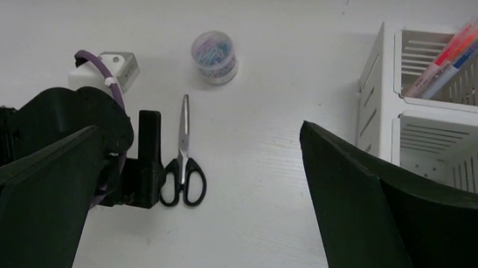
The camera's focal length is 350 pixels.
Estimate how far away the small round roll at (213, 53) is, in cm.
48.0
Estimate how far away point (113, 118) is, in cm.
25.0
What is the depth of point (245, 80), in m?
0.494
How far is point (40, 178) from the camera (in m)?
0.096
